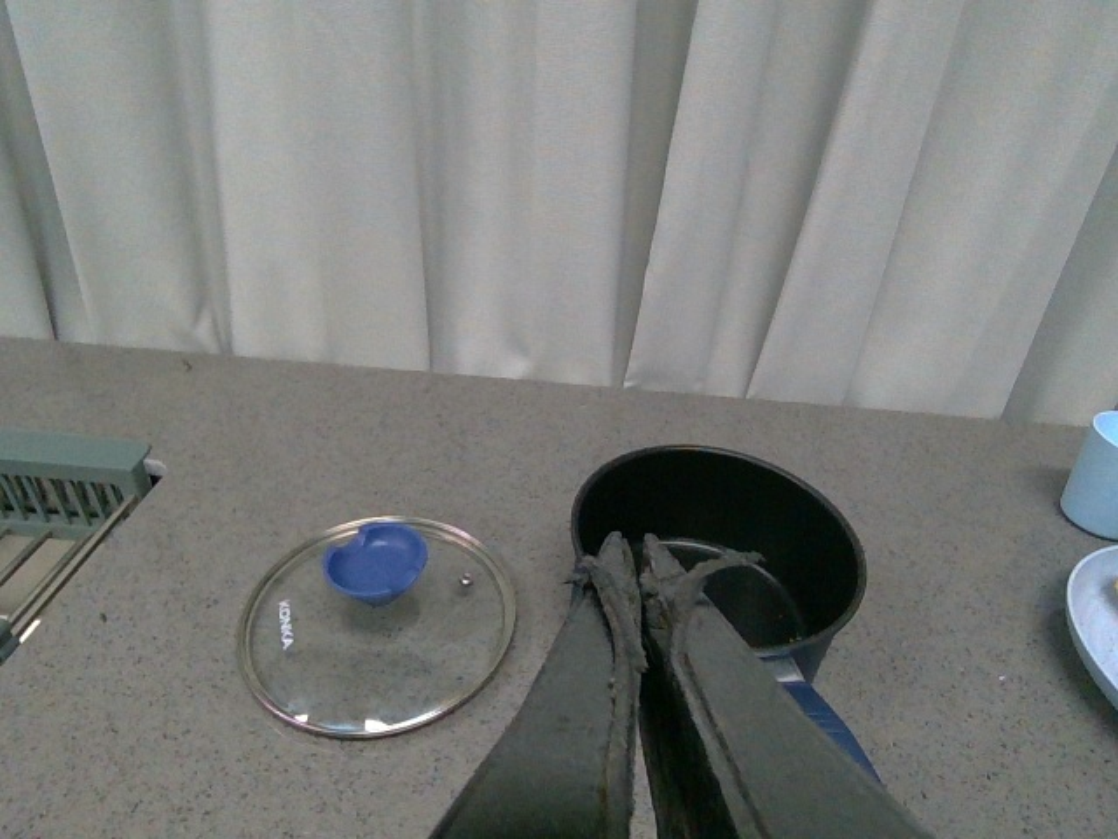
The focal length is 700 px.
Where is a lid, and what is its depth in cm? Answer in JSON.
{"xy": [346, 668], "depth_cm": 41.1}
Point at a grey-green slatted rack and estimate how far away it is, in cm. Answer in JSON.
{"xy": [67, 485], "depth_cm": 57.3}
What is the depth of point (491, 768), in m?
0.06
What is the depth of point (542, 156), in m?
0.58
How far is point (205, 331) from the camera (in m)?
0.71
